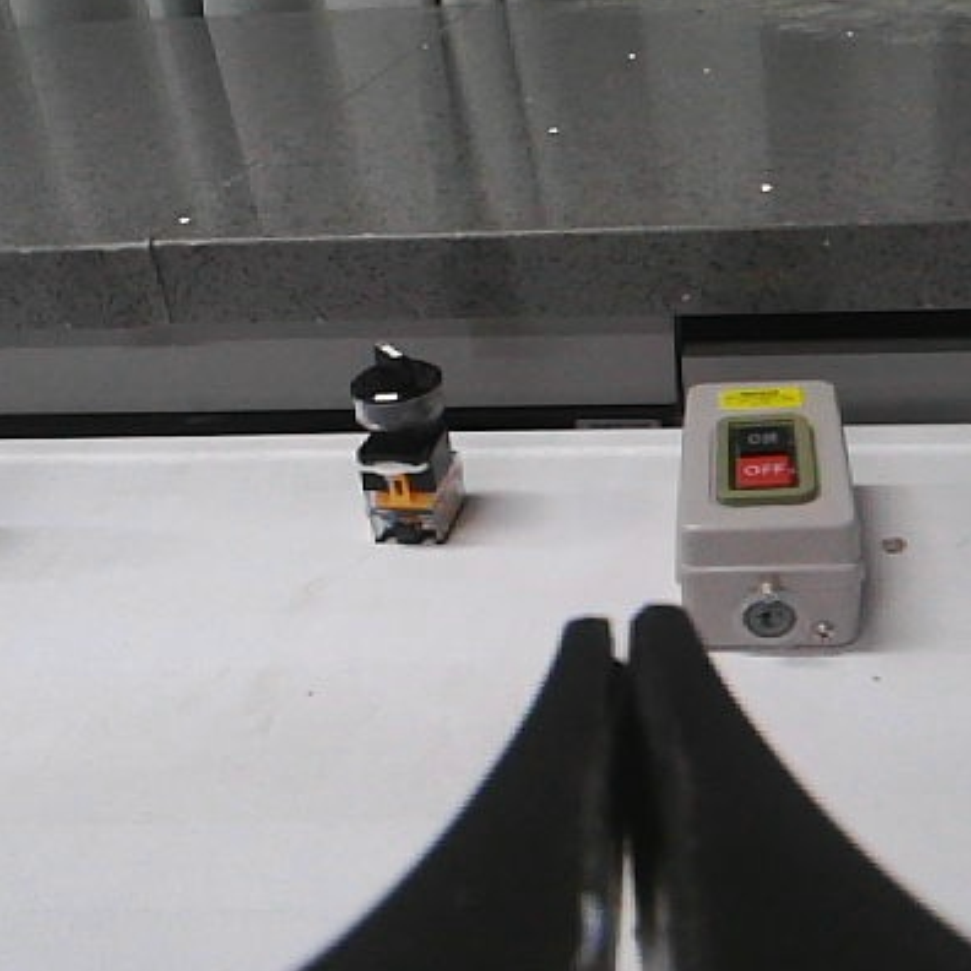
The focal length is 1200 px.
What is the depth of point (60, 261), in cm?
52.3
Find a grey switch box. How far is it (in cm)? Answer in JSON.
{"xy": [766, 511], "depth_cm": 37.9}
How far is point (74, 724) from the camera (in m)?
0.39
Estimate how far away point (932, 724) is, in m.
0.36
